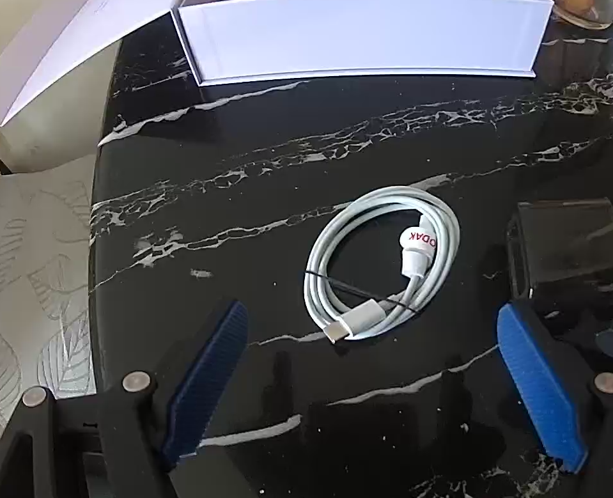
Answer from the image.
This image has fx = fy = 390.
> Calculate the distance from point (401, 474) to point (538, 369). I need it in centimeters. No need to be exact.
Just about 8 centimetres.
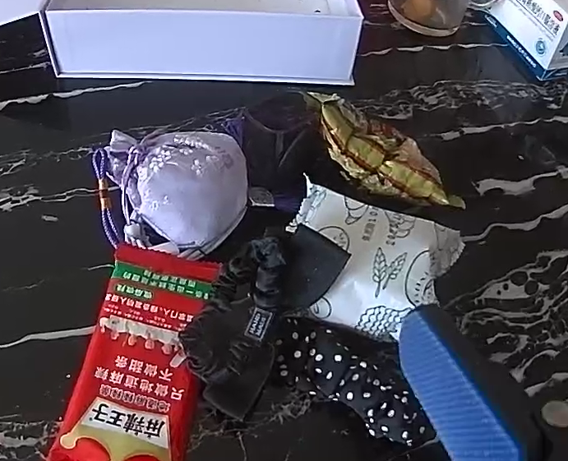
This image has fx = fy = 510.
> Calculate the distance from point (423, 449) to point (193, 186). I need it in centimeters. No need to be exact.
Just about 18 centimetres.
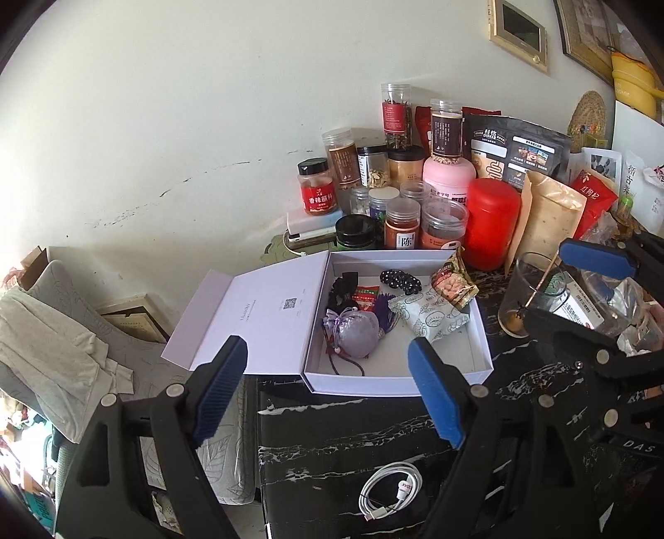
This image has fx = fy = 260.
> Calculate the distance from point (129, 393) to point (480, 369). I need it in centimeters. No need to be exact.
Just about 87 centimetres.
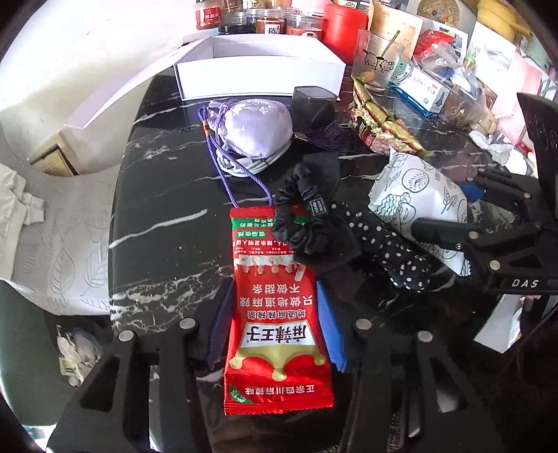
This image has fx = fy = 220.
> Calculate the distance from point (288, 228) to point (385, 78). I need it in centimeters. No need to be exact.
Just about 37 centimetres.
